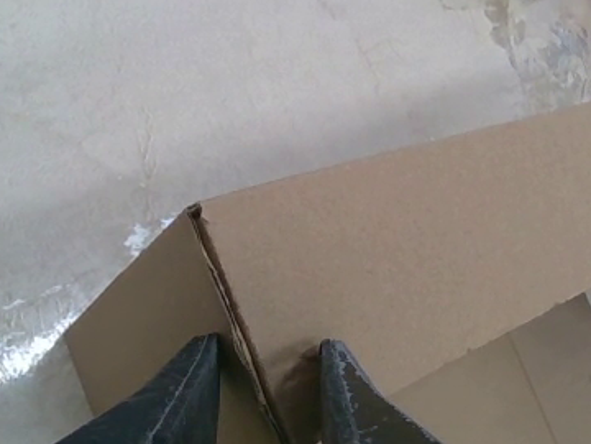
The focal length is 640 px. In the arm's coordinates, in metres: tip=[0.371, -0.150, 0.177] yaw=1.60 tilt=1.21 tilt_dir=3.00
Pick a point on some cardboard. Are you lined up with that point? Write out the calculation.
Cardboard: at (421, 252)
Where the gripper would land if lowered vertically: (267, 351)
Error right in the picture: about 0.041 m
Error up in the picture: about 0.028 m
Picture right, in the arm's axes = (cos(yaw), sin(yaw)) = (cos(1.60), sin(1.60)) = (-0.029, 1.000)
Picture up, in the arm's axes = (-sin(yaw), cos(yaw)) = (-1.000, -0.029)
Move = error right * picture right + error up * picture up = 0.041 * (-0.029, 1.000) + 0.028 * (-1.000, -0.029) = (-0.029, 0.040) m
Goal = tip + move = (0.371, -0.150) + (-0.029, 0.040) = (0.342, -0.110) m
Distance to move = sqrt((-0.029)^2 + 0.040^2) = 0.049 m
Lined up (within 0.02 m)? 0.049 >= 0.02, so no
